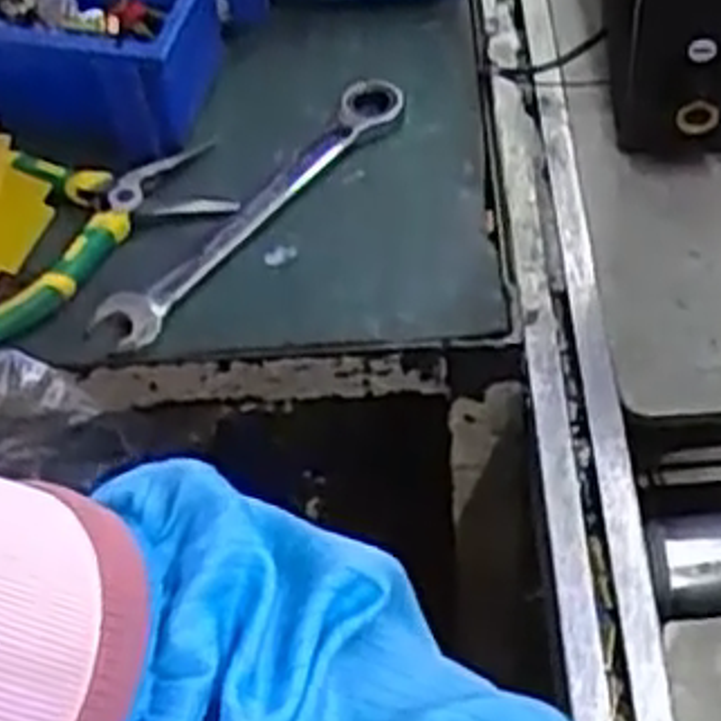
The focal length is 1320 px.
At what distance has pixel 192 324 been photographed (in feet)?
2.015

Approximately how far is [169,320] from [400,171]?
0.479 feet

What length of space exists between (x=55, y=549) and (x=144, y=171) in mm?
389

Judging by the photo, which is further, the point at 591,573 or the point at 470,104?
the point at 470,104

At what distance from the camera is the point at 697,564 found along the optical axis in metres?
0.565

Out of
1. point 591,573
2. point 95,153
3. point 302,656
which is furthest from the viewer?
point 95,153

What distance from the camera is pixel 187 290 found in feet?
2.071

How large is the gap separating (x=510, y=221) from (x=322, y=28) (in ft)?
0.546

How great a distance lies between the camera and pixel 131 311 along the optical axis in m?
0.620

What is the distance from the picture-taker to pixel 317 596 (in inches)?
12.07

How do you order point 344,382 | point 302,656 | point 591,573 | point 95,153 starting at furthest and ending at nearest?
point 95,153 → point 344,382 → point 591,573 → point 302,656

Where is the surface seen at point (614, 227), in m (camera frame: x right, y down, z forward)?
(0.131, -0.069, 0.674)

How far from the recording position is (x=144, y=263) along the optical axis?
2.119 ft

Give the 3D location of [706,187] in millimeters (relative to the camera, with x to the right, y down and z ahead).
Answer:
(180, -90, 675)

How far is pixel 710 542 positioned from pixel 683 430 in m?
0.054

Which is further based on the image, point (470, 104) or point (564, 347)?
point (470, 104)

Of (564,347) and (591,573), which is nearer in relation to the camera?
(591,573)

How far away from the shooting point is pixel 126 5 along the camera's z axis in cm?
71.8

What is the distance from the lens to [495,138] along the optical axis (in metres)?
0.701

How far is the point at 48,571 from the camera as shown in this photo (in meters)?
0.302

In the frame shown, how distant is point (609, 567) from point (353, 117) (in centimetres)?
27.5

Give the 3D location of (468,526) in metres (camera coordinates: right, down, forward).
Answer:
(0.057, 0.088, 0.702)

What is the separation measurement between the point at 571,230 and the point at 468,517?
0.528 ft
